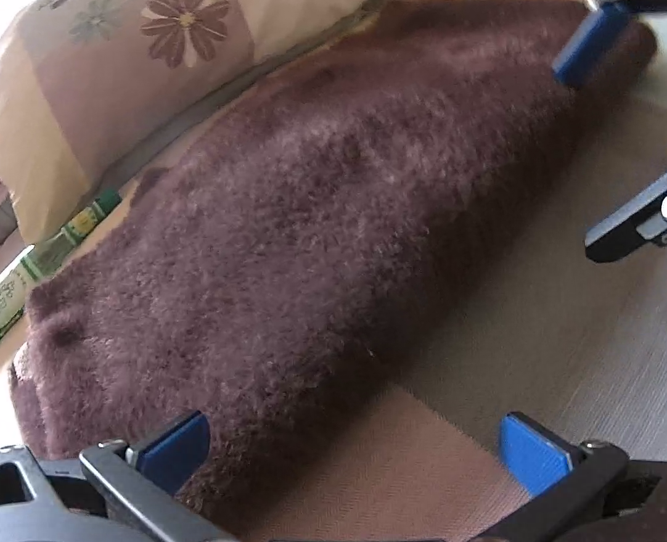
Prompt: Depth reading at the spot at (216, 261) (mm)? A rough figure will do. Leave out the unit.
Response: 237

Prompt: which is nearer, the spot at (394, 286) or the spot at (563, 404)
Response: spot at (563, 404)

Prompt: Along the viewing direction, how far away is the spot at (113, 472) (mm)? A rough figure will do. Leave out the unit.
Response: 80

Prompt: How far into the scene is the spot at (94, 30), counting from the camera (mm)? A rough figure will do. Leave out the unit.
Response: 414

